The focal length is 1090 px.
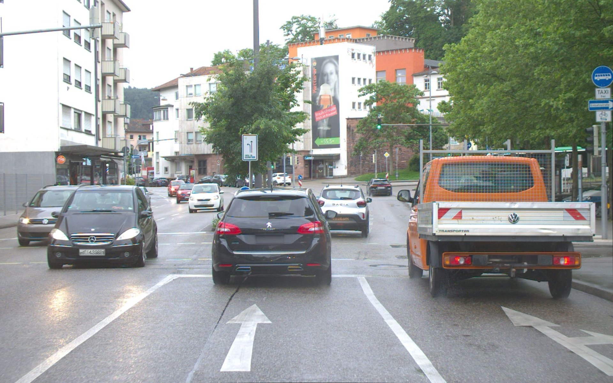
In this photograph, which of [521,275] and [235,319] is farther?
[521,275]

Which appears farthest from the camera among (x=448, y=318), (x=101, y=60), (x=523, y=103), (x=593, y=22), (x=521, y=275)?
(x=101, y=60)

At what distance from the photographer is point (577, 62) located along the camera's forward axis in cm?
3783

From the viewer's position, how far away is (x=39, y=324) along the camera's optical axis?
38.2 ft

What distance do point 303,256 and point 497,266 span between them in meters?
3.01

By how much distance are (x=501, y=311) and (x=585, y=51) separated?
31.0m

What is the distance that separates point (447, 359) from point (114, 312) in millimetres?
5005

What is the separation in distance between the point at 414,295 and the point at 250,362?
617 centimetres

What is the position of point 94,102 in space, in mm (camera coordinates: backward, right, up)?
(-75075, -14379, 5818)

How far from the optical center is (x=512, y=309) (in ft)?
43.2

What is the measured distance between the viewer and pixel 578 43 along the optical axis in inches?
1463

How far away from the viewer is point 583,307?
1368 cm

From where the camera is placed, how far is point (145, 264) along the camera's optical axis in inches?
847

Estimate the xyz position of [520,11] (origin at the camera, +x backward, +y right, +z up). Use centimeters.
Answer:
(-4727, 935, 756)

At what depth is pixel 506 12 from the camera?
52.0m

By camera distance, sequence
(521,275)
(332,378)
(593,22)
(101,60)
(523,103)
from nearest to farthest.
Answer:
(332,378) < (521,275) < (593,22) < (523,103) < (101,60)

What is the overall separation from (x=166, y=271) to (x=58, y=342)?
367 inches

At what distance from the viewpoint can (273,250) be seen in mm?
15074

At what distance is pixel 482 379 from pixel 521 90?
46.2m

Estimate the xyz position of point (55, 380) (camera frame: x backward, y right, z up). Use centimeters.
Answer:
(-826, -188, -145)

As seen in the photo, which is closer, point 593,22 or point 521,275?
point 521,275

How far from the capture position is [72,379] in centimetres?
827
